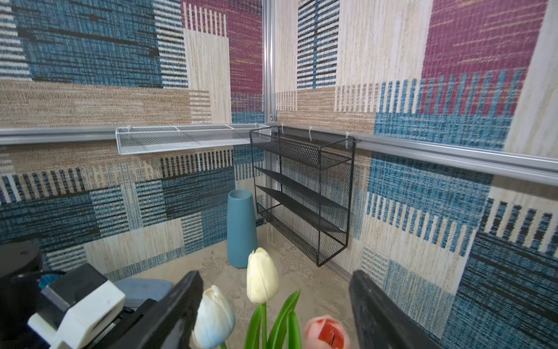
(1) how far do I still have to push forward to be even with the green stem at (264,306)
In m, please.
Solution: roughly 0.06 m
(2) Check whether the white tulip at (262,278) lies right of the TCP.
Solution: no
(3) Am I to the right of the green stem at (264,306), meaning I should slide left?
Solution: yes
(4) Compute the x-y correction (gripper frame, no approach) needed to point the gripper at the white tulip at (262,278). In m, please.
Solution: 0.01 m left, 0.08 m down
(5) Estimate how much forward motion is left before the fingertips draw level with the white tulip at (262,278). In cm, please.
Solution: roughly 7 cm
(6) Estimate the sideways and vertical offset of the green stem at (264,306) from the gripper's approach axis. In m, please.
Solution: 0.01 m left, 0.12 m down
